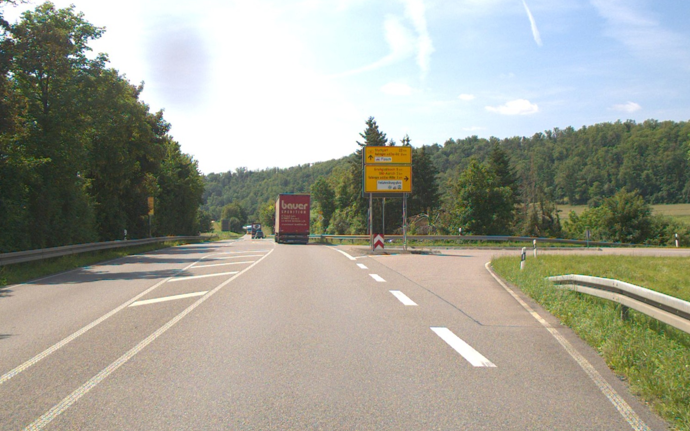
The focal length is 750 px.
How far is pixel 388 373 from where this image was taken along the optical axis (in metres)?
7.59

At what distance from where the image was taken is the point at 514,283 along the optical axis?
65.9 ft

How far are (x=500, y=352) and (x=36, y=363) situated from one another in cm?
527

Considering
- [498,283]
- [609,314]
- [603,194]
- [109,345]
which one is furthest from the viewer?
[603,194]

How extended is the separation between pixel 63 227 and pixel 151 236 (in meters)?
24.4

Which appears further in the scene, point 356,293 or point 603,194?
point 603,194

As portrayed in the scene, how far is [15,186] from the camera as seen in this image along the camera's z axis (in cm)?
2699

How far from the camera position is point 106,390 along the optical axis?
6.56 meters

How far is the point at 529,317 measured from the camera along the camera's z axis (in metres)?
12.5

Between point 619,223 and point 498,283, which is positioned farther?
point 619,223

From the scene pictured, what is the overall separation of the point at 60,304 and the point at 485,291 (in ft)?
30.5

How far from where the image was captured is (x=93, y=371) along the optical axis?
7397 millimetres

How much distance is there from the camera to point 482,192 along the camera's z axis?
2575 inches

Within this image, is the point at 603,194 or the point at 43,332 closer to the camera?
the point at 43,332

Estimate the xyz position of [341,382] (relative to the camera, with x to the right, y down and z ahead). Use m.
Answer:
(-0.04, 1.50, 7.06)

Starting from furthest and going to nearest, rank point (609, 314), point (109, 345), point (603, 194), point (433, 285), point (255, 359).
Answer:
1. point (603, 194)
2. point (433, 285)
3. point (609, 314)
4. point (109, 345)
5. point (255, 359)

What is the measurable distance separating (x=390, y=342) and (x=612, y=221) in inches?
2764

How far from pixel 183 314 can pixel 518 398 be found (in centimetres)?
680

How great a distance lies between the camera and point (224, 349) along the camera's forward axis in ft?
28.5

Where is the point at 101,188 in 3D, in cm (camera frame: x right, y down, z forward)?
(-1429, -147, 4317)

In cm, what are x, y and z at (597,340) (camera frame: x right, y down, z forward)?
(324, 153, 971)

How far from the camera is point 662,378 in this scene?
7.04 m

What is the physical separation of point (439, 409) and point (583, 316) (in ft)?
19.1
